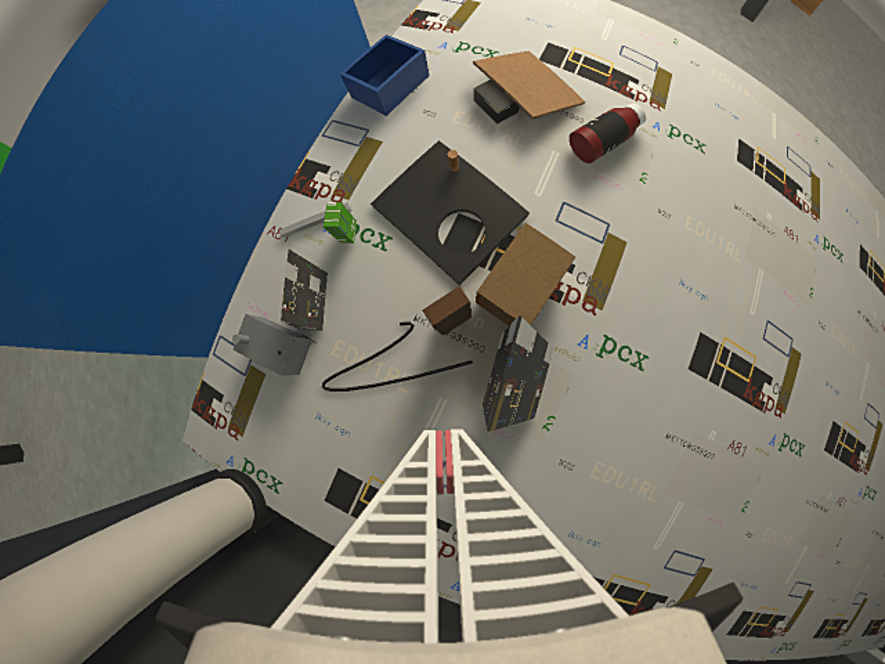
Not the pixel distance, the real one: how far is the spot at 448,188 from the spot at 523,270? about 143 mm
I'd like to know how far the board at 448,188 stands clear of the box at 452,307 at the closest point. about 21 mm
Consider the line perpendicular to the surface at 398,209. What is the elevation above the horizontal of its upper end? about 90°
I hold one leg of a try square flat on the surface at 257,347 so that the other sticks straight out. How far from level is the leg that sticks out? about 90°
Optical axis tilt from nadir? about 7°
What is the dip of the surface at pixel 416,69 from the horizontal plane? about 90°
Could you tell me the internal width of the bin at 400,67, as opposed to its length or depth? about 59 mm
